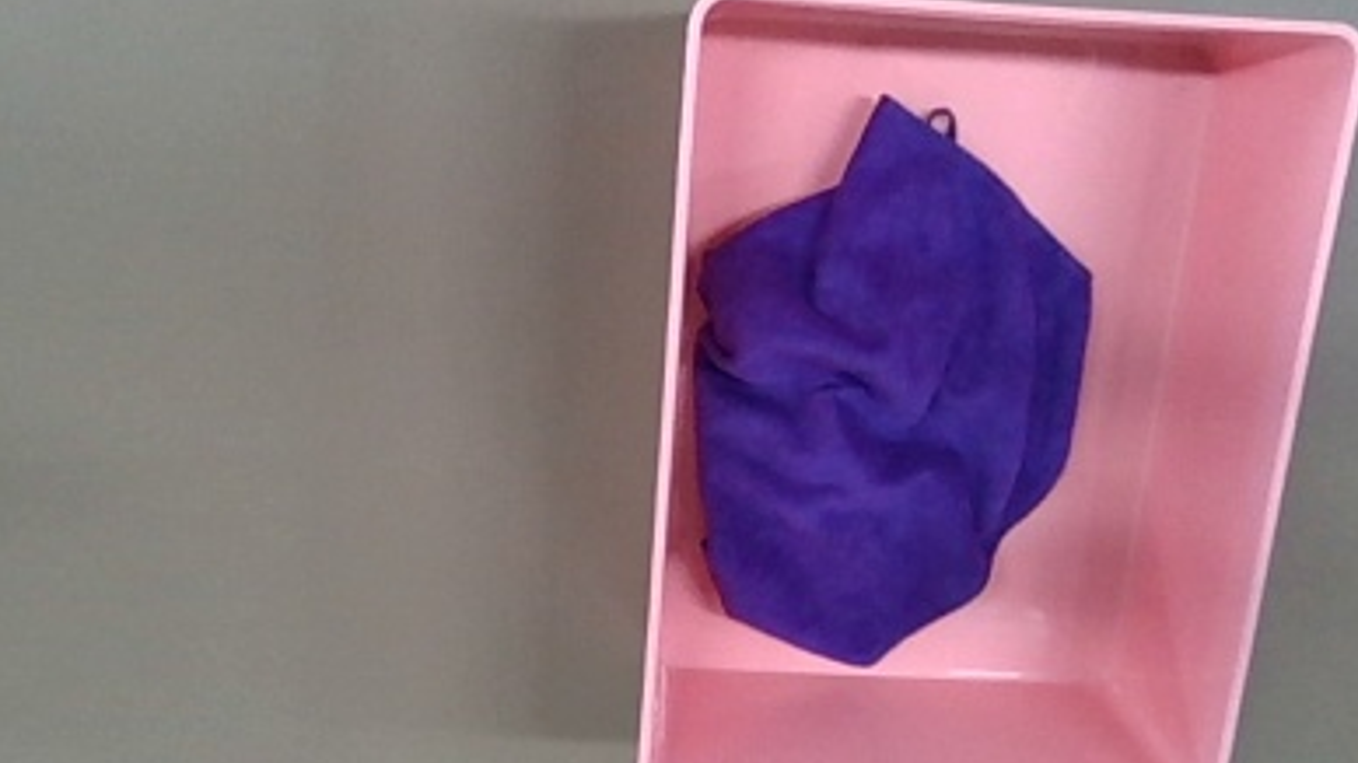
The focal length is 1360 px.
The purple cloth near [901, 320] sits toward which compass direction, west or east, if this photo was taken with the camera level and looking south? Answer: West
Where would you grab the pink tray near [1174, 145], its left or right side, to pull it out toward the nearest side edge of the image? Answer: Right
